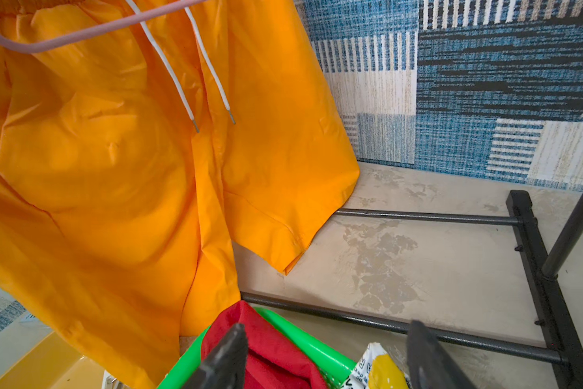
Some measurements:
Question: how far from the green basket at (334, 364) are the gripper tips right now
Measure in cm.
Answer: About 18.7 cm.

